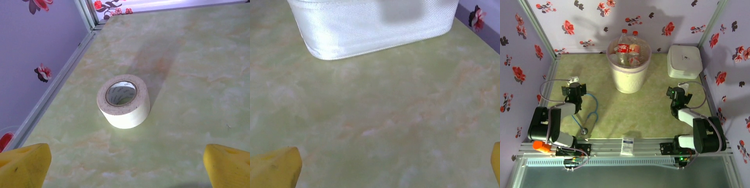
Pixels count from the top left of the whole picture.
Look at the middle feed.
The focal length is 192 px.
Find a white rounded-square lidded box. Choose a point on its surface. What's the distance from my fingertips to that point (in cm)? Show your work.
Where the fingertips would meet: pixel (395, 154), depth ~ 9.3 cm
White rounded-square lidded box: pixel (373, 7), depth ~ 20.9 cm
Forward = object depth - fingertip depth = 20.9 - 9.3 = 11.6 cm
Right of the fingertips ~ -2.2 cm
Down from the fingertips ~ -11.5 cm
Straight-line distance = sqrt(forward**2 + right**2 + down**2) = sqrt(11.6**2 + (-2.2)**2 + (-11.5)**2) = 16.5 cm
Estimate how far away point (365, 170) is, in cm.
16.9
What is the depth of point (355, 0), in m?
0.196
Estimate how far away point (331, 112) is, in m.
0.204
